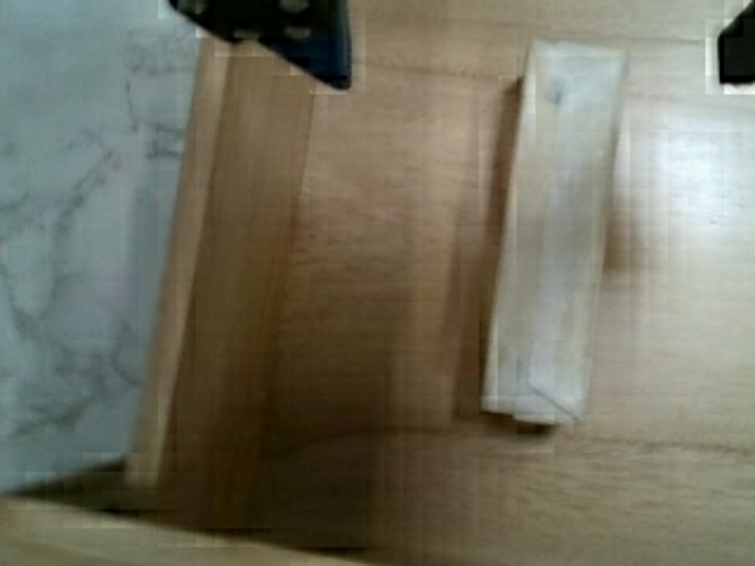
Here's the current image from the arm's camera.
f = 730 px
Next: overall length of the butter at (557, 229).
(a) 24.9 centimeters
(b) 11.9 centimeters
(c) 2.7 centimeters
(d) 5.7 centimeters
b

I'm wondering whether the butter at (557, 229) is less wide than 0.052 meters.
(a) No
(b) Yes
b

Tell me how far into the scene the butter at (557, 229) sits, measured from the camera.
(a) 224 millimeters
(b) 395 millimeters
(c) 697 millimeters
a

